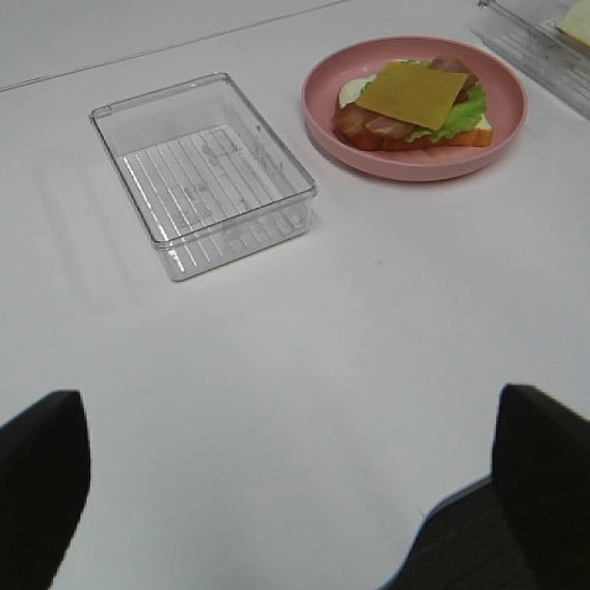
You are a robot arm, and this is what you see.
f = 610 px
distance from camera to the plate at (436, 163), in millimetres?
517 millimetres.
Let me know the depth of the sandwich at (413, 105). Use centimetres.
54.6 centimetres.
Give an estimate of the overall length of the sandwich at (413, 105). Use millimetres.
136 millimetres.
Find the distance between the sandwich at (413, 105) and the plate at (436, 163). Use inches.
2.6 inches.
